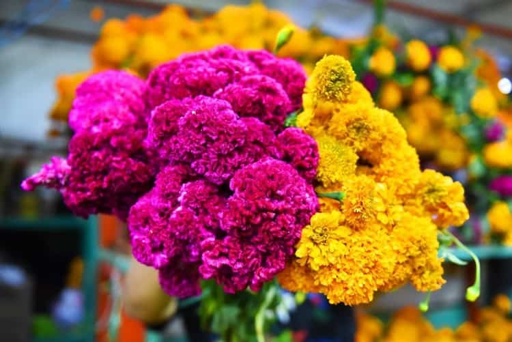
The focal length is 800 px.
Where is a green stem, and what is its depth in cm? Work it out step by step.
Position in the image: (476, 285)
Opposite edges: (448, 231), (478, 297)
Span in pixels = √((478 - 448)² + (297 - 231)²) = 72 px
Physical span ≈ 6.9 cm
Depth = focal length · physical span / span in pixels = 800 · 6.9 / 72 = 76.7 cm
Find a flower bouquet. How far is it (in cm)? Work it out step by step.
Position in the image: (257, 184)
Opposite edges: (73, 136), (455, 239)
Span in pixels = √((455 - 73)² + (239 - 136)²) = 396 px
Physical span ≈ 38.4 cm
Depth = focal length · physical span / span in pixels = 800 · 38.4 / 396 = 77.6 cm
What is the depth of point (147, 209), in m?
0.78
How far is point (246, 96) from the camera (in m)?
0.78
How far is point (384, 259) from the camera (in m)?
0.73
